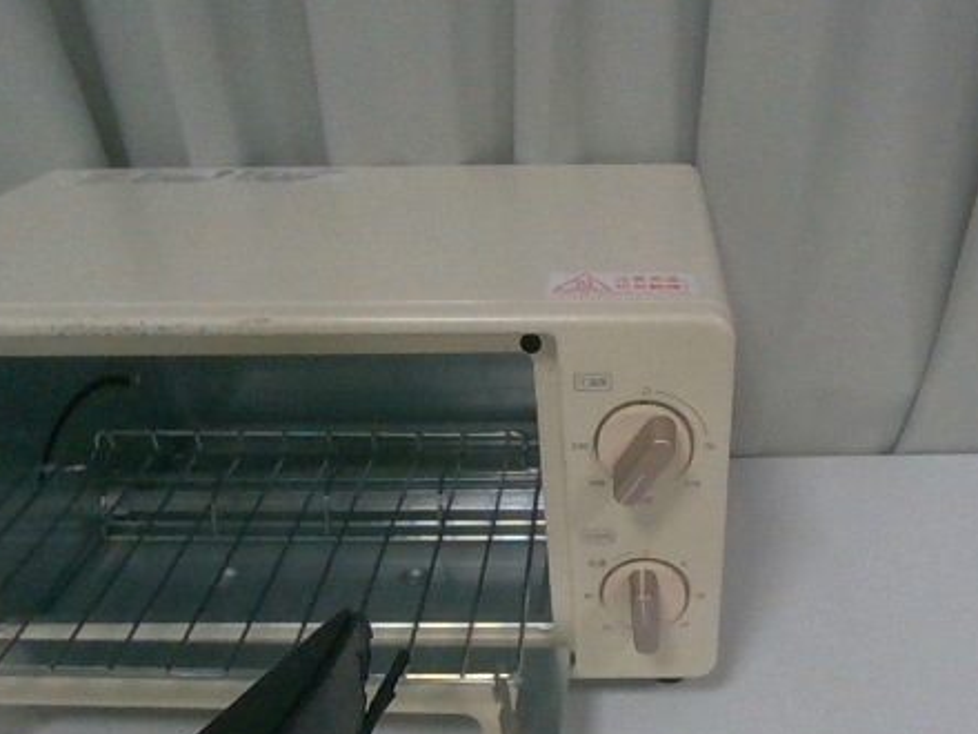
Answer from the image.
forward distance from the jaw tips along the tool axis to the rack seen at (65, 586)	9.8 inches
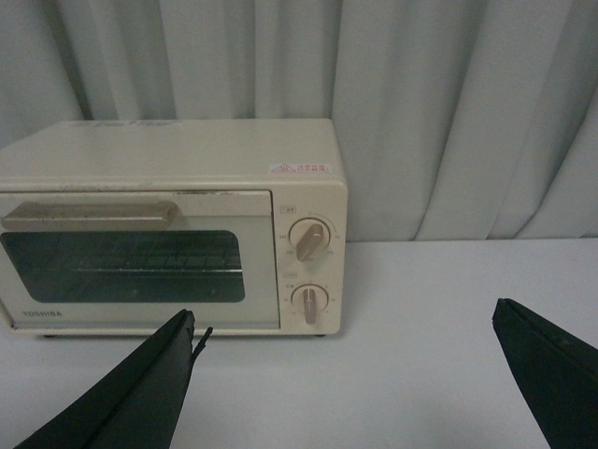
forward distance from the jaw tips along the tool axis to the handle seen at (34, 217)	7.0 inches
